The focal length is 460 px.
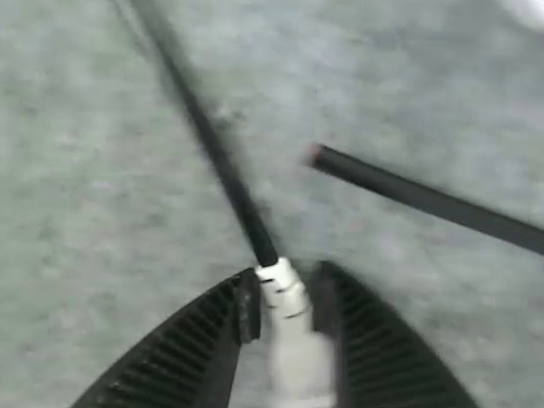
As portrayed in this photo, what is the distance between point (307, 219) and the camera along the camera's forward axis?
121mm

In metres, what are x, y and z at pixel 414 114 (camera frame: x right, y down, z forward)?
(0.032, -0.020, 0.103)

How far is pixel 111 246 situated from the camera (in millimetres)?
138

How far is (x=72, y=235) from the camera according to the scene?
0.455 ft

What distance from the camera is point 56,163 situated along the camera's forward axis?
0.13 meters

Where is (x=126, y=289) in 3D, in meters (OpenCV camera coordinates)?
(-0.044, 0.026, 0.144)

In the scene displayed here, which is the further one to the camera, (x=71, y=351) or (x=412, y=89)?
(x=71, y=351)

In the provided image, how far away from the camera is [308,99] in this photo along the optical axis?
0.11 meters

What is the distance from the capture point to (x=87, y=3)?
0.349 feet

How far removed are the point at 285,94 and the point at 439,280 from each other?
63 millimetres

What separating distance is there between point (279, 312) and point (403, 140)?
54 millimetres

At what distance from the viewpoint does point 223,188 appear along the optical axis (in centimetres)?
12.2

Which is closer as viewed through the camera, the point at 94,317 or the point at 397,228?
the point at 397,228

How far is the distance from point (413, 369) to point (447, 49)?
0.07 meters

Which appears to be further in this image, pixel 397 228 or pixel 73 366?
pixel 73 366

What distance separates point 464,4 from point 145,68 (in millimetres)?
72

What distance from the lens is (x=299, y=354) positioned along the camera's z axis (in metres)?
0.12

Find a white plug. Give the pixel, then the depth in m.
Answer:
(298, 362), 0.124 m
